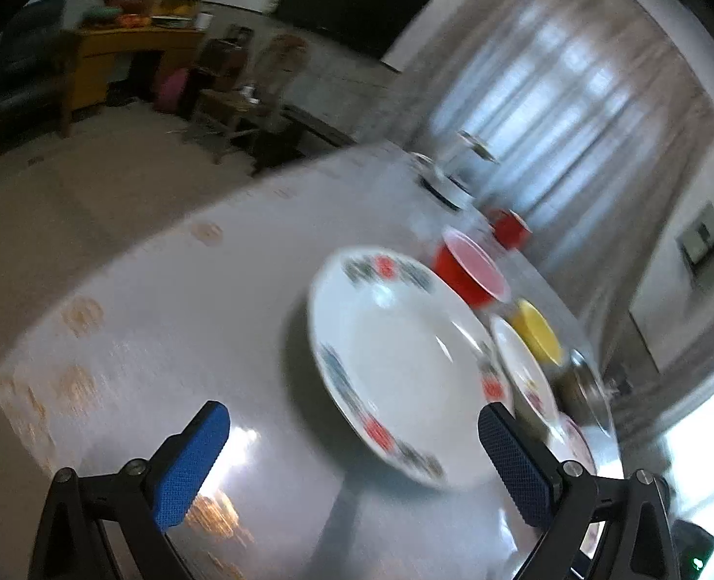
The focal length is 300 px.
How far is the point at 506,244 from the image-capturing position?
751 millimetres

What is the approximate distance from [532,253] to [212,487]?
2.095m

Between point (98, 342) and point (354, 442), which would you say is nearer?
point (98, 342)

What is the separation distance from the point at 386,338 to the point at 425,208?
387 mm

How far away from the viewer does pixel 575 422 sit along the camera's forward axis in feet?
1.199

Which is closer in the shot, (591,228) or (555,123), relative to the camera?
(555,123)

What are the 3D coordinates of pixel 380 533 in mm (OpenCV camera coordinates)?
(15, 150, 140)

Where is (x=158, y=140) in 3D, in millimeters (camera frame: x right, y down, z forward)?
(-1343, -1056, 1525)

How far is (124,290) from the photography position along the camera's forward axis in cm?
15.2

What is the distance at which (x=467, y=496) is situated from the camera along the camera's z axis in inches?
7.45

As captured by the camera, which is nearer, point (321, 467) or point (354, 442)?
point (321, 467)

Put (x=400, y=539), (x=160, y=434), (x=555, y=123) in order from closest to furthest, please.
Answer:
(x=160, y=434)
(x=400, y=539)
(x=555, y=123)

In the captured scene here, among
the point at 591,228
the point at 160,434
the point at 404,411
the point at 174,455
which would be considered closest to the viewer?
the point at 174,455

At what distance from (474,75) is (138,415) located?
6.740 feet

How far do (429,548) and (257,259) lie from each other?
0.258 metres

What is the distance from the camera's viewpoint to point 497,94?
4.546 ft

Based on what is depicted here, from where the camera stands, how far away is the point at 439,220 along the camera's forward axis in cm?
56.2

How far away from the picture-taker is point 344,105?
1804 millimetres

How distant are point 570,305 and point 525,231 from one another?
1.341 metres

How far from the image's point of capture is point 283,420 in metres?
0.163

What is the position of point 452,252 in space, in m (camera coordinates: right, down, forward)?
(0.109, -0.043, 0.329)

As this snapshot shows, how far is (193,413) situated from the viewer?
134 mm

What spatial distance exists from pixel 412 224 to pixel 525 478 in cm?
43.3
